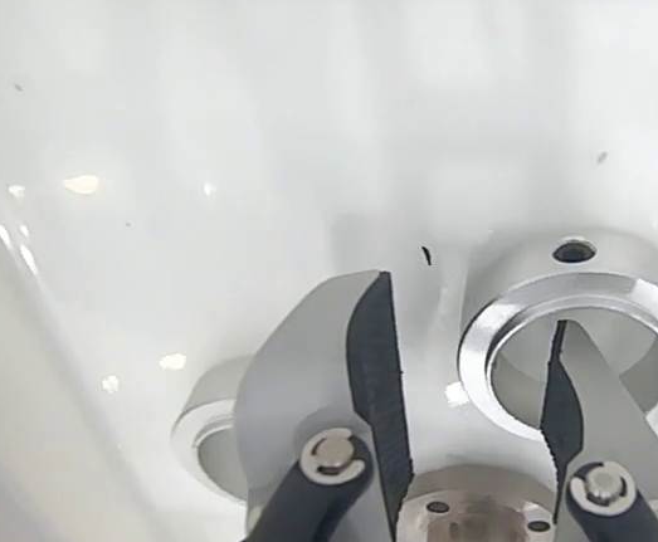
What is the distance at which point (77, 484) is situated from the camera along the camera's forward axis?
8.20 inches

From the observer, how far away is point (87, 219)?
13.8cm

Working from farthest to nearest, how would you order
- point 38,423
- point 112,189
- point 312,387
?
1. point 38,423
2. point 112,189
3. point 312,387

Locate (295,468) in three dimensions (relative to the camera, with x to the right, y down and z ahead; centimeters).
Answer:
(-0.5, 2.9, 8.8)

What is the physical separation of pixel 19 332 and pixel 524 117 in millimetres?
133

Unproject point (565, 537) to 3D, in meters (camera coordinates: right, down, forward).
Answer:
(0.033, 0.038, 0.078)

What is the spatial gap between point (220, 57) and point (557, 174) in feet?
0.20

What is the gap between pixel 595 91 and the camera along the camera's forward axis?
0.10 m

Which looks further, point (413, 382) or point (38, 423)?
point (38, 423)

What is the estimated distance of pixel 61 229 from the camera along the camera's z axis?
5.57 inches

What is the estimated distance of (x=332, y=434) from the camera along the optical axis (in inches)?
3.53

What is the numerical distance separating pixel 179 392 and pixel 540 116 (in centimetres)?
11.6

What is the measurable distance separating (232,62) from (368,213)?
0.114 feet

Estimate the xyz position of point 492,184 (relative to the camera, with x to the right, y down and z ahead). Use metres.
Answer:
(0.030, -0.016, 0.110)

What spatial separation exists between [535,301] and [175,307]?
8.2 cm

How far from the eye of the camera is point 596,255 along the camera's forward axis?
107 mm

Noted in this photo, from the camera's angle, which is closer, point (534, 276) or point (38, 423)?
point (534, 276)

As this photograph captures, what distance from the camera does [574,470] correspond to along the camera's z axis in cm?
8.5

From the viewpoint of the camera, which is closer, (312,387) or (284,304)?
(312,387)

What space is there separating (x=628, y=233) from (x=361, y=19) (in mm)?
61

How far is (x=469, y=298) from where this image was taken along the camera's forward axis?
0.12 metres

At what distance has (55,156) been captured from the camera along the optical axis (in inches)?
5.14

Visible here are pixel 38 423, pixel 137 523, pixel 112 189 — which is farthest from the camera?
pixel 137 523
